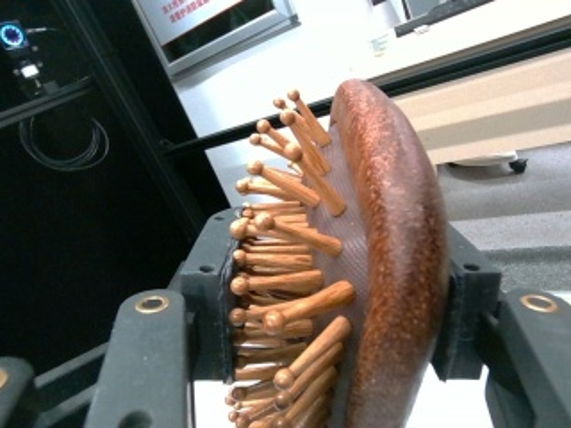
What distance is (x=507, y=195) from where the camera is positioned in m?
1.548

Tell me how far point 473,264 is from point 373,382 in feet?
0.111

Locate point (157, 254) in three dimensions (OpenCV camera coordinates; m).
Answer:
(-0.501, 0.158, 1.531)

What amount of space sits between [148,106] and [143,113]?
0.033m

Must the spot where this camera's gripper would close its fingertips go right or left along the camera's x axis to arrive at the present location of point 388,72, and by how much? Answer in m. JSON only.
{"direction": "right", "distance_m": 0.299}

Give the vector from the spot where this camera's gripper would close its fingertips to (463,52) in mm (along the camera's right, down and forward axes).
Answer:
(481, -453, 946)

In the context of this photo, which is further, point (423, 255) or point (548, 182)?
point (548, 182)

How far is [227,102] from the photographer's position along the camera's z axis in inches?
59.16

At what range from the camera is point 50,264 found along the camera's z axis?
1.256 m

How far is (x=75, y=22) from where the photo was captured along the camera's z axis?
48.38 inches

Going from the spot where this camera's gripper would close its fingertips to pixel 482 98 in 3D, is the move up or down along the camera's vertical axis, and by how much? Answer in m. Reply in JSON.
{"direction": "up", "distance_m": 0.353}

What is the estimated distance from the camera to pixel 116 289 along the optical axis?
1414mm

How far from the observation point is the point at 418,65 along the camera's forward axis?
1139mm

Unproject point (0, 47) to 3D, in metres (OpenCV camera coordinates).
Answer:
(-0.857, -0.503, 1.169)

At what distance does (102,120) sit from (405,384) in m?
1.528

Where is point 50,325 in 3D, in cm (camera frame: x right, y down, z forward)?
(-75.0, 35.7, 124.1)

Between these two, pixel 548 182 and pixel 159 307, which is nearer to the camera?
pixel 159 307

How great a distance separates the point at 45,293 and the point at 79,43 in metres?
0.820

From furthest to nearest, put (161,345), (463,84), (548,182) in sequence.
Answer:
(548,182) > (463,84) > (161,345)

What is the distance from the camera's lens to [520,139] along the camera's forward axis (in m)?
1.182

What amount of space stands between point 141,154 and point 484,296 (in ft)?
4.922

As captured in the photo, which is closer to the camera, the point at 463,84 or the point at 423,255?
the point at 423,255

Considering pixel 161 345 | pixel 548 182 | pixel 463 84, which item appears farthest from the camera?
pixel 548 182

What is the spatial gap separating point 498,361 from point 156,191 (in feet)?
5.128

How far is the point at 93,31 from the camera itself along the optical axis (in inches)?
49.53

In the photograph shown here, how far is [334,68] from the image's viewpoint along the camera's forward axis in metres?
1.256

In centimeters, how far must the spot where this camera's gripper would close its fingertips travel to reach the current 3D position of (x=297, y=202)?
1.4
